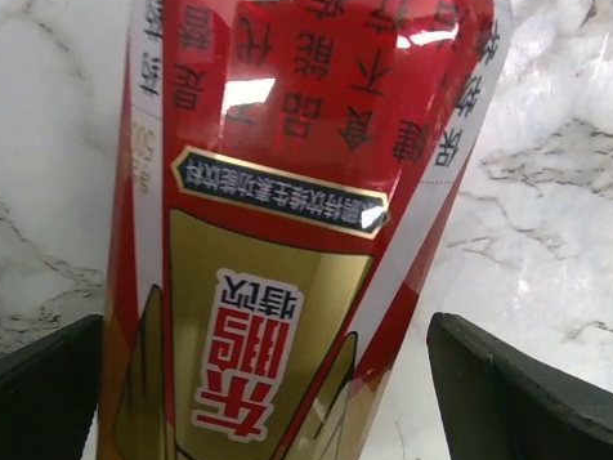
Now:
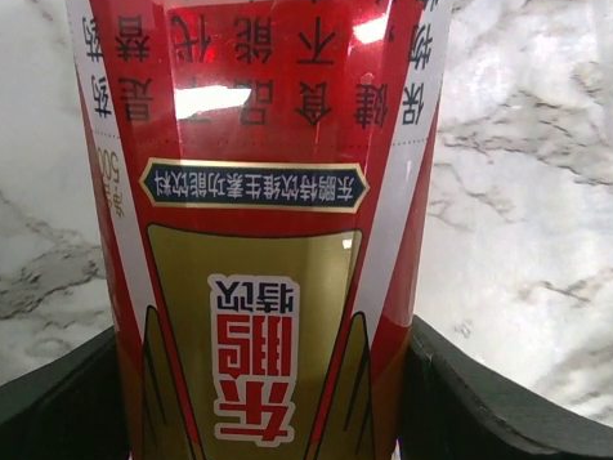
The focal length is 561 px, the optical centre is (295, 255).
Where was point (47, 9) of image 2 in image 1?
[62, 40]
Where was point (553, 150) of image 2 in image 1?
[609, 182]
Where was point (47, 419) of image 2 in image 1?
on the gripper
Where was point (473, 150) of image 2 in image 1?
[521, 182]
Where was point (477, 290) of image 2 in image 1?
[523, 330]
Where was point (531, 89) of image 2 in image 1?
[586, 117]
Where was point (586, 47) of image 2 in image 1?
out of view
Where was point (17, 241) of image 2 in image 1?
[35, 280]
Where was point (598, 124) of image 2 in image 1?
out of view
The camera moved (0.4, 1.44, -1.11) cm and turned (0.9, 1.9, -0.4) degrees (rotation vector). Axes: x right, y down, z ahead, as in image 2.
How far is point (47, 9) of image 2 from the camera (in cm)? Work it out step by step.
Match in image 1: (62, 40)
Lens distortion: small
With the camera's turn undone = (62, 40) rotated by (-0.9, -1.9, 0.4) degrees = (43, 45)
Shift in y = 45 - 9 = 36 px
Pixels from centre = 45 - 255 = -210 px
Depth = (focal length * move down - pixels from centre * move ahead) / shift = (561 * 1.44 - (-210) * (-1.11)) / 36 = (807.84 - 233.1) / 36 = 574.74 / 36 = 16.0 cm
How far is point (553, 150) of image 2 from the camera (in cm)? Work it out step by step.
Match in image 1: (609, 182)
Lens distortion: small
With the camera's turn undone = (609, 182) rotated by (-0.9, -1.9, 0.4) degrees = (585, 194)
Shift in y = 194 - 150 = 44 px
Pixels from centre = 194 - 255 = -61 px
Depth = (focal length * move down - pixels from centre * move ahead) / shift = (561 * 1.44 - (-61) * (-1.11)) / 44 = (807.84 - 67.71) / 44 = 740.13 / 44 = 16.8 cm
